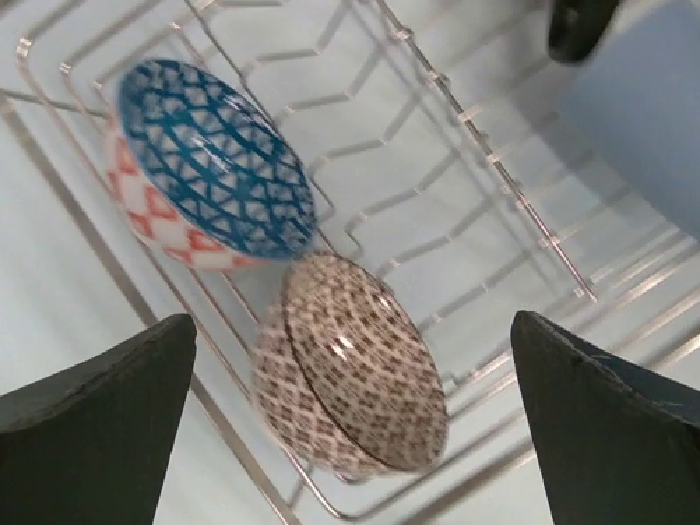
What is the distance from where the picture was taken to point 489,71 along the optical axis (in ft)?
1.106

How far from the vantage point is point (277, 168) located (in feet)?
1.041

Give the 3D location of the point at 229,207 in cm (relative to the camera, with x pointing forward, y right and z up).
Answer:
(31.7, -7.0, 3.2)

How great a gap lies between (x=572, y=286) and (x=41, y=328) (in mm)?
345

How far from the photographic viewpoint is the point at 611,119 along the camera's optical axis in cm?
26.0

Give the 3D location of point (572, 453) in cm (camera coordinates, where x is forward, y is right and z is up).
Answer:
(10.7, 4.4, -3.8)

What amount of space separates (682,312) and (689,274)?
0.95 inches

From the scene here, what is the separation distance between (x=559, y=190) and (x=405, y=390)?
157 millimetres

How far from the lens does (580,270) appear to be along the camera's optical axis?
340 millimetres

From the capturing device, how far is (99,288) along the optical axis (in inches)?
14.06

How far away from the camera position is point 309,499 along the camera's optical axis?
0.354 m

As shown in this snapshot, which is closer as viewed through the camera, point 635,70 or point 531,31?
point 635,70

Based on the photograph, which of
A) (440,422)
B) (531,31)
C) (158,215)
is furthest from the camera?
(531,31)

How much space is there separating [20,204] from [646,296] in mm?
407

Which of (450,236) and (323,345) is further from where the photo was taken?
(450,236)

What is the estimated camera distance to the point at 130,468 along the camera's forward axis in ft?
0.358

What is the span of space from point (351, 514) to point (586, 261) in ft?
0.722

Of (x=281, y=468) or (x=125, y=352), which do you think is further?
(x=281, y=468)

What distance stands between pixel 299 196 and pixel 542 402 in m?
0.211

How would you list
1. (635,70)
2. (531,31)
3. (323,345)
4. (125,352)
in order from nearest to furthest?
(125,352) → (635,70) → (323,345) → (531,31)

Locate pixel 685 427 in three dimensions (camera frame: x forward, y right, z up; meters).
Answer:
(0.070, 0.044, -0.022)

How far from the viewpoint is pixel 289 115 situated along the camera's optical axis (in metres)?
0.345

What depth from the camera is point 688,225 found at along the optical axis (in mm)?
262
